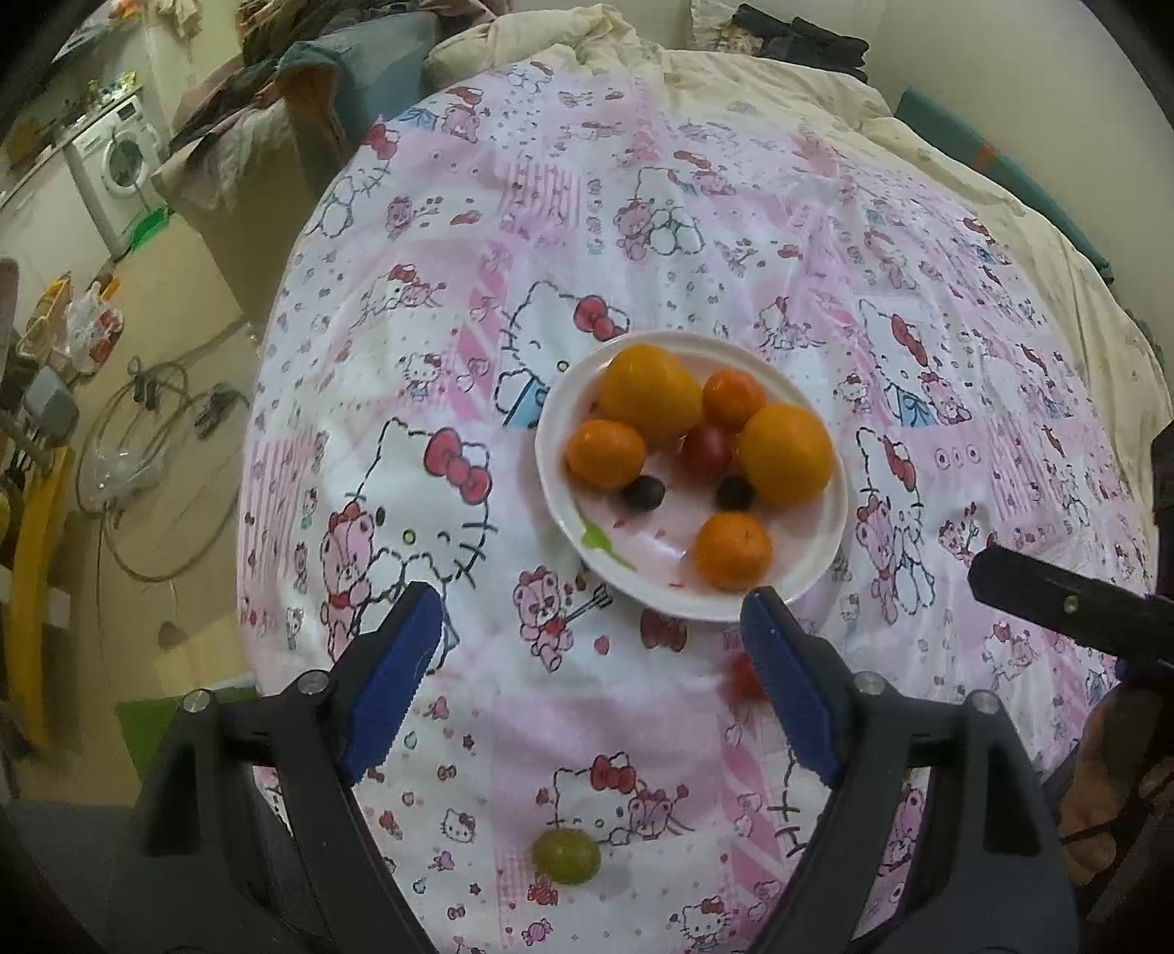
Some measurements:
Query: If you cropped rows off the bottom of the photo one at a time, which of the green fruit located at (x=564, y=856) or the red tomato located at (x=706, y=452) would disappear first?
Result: The green fruit
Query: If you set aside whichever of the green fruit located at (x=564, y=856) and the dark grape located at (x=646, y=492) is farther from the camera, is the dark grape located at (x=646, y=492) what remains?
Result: No
